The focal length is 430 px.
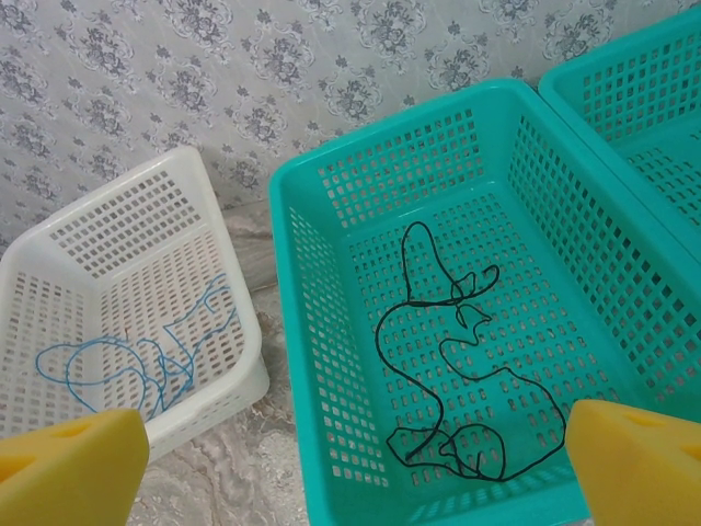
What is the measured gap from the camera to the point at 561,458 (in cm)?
30.2

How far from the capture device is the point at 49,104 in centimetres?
49.0

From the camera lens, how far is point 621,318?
315mm

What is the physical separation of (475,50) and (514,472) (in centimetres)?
38.7

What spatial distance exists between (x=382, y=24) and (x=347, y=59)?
0.049 m

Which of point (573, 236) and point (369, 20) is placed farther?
point (369, 20)

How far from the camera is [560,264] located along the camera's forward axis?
0.382m

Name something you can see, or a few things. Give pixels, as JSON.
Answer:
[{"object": "white basket", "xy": [236, 329]}]

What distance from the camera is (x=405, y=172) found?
0.452 m

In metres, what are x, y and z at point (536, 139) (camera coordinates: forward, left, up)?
(0.377, -0.163, 0.110)

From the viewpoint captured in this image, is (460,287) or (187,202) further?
(187,202)

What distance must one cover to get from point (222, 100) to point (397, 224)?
24.1 centimetres

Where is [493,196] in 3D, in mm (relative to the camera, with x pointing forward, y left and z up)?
(461, -153, 72)

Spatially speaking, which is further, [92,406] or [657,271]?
[92,406]

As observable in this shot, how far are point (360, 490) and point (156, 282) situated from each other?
390 millimetres

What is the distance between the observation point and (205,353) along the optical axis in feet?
1.483

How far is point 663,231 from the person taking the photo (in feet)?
0.884

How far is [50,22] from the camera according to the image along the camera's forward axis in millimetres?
417
